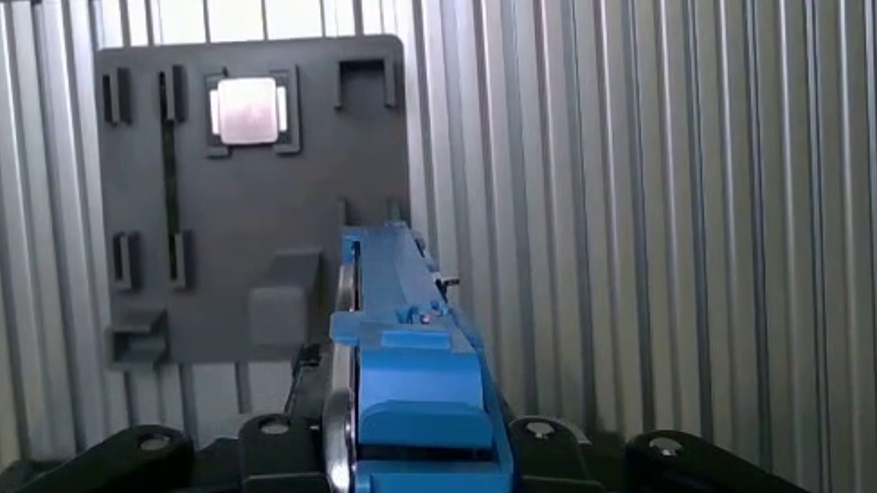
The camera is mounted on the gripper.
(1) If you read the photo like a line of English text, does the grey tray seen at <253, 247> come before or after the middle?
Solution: before
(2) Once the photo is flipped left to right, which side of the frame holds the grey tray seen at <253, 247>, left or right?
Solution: right
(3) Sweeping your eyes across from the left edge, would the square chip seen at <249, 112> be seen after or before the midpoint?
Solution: before
